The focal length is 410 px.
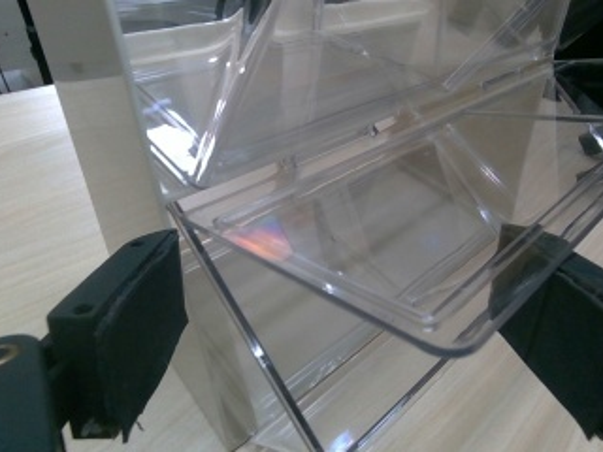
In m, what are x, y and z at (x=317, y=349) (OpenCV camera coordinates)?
(0.009, 0.068, 0.226)

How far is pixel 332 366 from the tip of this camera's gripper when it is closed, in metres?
0.127

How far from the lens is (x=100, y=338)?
6.3 cm

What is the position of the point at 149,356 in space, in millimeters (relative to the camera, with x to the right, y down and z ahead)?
(-30, 26, 79)

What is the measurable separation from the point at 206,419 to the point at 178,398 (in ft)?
0.059

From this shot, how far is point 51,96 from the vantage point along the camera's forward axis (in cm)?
39.8

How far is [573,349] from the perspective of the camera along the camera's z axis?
2.89 inches

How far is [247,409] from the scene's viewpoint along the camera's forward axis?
19.2cm

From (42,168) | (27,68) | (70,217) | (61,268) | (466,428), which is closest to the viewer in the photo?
(466,428)

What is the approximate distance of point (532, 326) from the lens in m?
0.084

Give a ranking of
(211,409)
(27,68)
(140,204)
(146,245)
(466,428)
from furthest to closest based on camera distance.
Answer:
1. (27,68)
2. (466,428)
3. (211,409)
4. (140,204)
5. (146,245)

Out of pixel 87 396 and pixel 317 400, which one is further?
pixel 317 400

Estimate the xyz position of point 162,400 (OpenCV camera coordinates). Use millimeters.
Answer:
(-68, 85, 198)

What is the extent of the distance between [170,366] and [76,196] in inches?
6.33

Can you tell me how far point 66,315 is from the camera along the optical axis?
6.3 cm

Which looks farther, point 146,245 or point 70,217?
point 70,217

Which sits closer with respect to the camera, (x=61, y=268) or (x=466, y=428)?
(x=466, y=428)

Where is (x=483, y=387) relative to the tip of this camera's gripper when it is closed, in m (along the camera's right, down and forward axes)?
(0.090, 0.080, 0.107)

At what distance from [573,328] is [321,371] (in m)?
0.160

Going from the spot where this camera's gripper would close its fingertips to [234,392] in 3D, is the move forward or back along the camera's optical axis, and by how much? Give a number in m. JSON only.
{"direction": "forward", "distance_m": 0.066}

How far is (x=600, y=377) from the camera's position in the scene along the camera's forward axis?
0.222ft

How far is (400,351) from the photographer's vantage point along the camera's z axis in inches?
9.08

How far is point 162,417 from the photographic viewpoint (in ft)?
0.630

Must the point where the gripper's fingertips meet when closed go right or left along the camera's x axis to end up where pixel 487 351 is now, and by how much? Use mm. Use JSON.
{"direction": "right", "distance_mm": 100}

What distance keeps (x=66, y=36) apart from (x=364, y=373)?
19.8cm

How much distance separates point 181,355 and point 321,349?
79 mm
